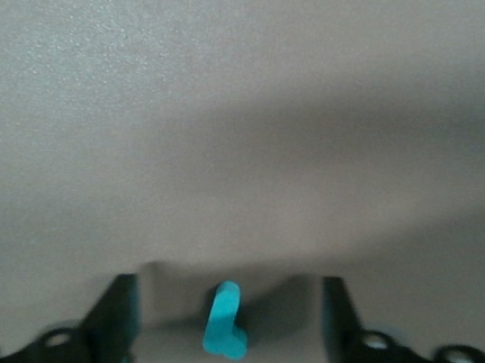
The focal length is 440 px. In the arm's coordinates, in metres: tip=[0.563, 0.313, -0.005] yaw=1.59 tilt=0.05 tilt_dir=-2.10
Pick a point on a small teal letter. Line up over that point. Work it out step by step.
Small teal letter: pixel (224, 323)
Going straight down, the gripper lands at: (233, 296)
Offset right in the image ≈ -0.002 m
Offset up in the image ≈ -0.006 m
Image right, in the arm's axes = (cos(yaw), sin(yaw)) = (cos(1.59), sin(1.59)) = (-0.019, 1.000)
Image up, in the arm's axes = (-sin(yaw), cos(yaw)) = (-1.000, -0.019)
Move = offset right · image right + offset up · image up = -0.002 · (-0.019, 1.000) + (-0.006) · (-1.000, -0.019) = (0.006, -0.002) m
Target = tip + move = (0.563, 0.313) + (0.006, -0.002) = (0.569, 0.311) m
Distance to move = √(0.006² + (-0.002)²) = 0.006 m
Lined up before the move (within 0.02 m)? 0.006 < 0.02, so yes
